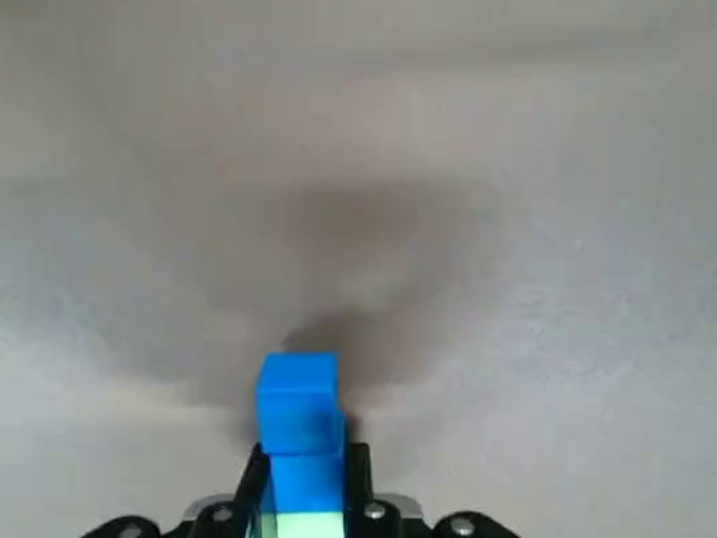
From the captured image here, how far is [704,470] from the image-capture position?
0.524ft

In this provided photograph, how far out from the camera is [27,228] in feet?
0.443

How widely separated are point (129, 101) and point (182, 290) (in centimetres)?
5.0

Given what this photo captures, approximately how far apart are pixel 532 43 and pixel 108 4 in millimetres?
99

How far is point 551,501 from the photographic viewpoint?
164 millimetres

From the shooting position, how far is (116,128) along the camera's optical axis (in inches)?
5.01

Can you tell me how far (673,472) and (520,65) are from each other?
0.431 feet

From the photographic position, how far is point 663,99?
0.412 feet

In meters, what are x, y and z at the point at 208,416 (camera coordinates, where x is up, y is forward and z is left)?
(-0.045, 0.153, 0.045)

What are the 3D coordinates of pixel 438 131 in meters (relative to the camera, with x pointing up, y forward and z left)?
(0.034, 0.128, -0.020)

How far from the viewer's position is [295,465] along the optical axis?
0.413 ft

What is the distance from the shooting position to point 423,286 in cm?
14.1

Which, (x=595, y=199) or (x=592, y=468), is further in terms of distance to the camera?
(x=592, y=468)

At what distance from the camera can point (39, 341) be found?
5.74 inches

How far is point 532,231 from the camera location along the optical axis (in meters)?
0.136

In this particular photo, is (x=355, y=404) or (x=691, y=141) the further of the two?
(x=355, y=404)

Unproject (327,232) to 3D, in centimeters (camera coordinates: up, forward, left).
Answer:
(1.0, 13.6, 0.8)

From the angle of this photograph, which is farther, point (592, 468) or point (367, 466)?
point (592, 468)

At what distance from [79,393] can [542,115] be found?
0.495 ft

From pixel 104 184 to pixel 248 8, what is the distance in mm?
57

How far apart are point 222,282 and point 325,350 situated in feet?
0.113
